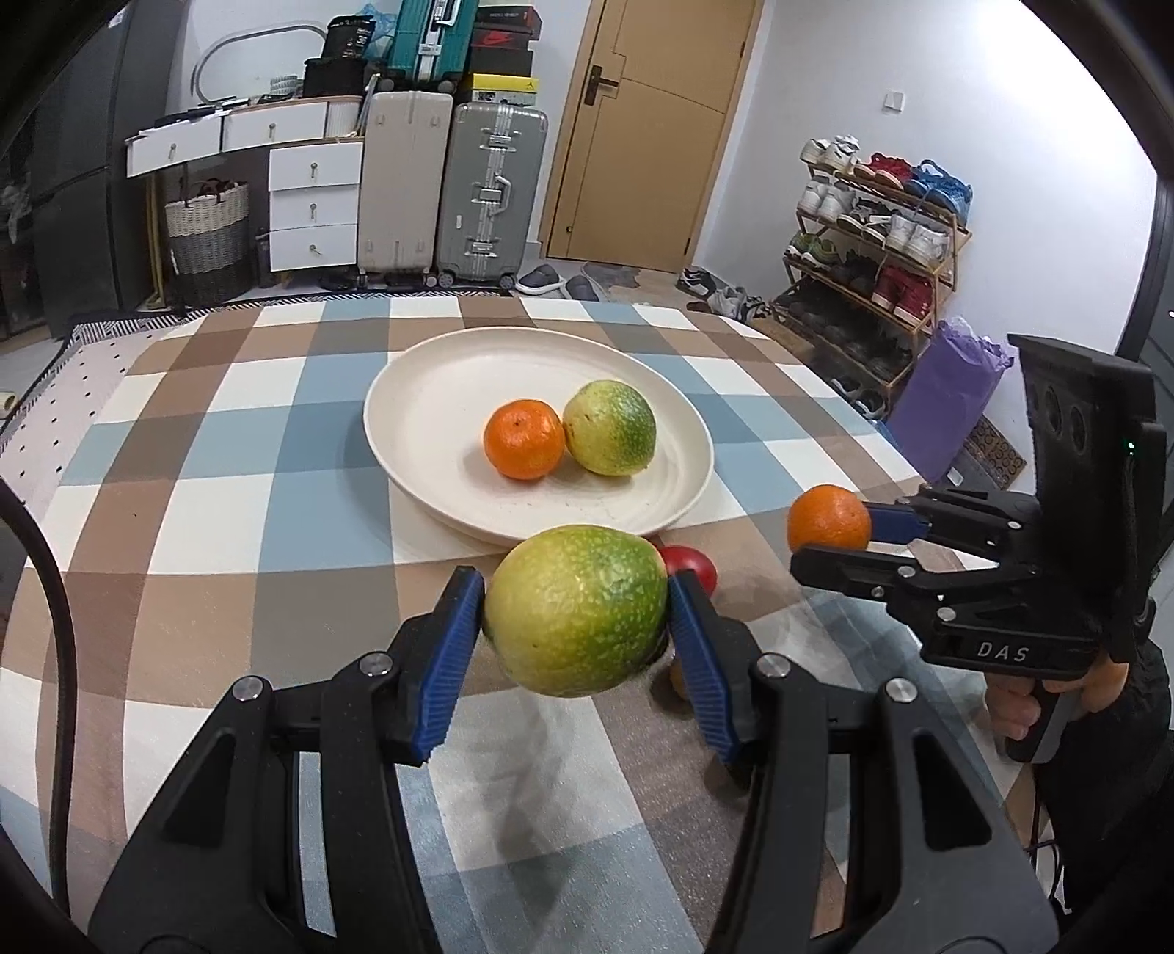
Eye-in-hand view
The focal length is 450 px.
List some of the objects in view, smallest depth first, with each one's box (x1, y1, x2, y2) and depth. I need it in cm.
- red fruit: [660, 545, 718, 596]; 18.4 cm
- white plate: [364, 327, 714, 542]; 26.0 cm
- purple bag: [886, 317, 1014, 482]; 100.1 cm
- red shoe: [869, 153, 913, 189]; 100.8 cm
- red shoe: [894, 272, 933, 325]; 108.9 cm
- white drawer cabinet: [269, 141, 363, 193]; 113.4 cm
- gray suitcase: [358, 92, 453, 276]; 115.8 cm
- red shoe: [871, 266, 905, 311]; 117.1 cm
- white drawer cabinet: [270, 186, 359, 230]; 124.2 cm
- gray suitcase: [437, 103, 547, 290]; 129.8 cm
- white drawer cabinet: [269, 224, 357, 272]; 132.6 cm

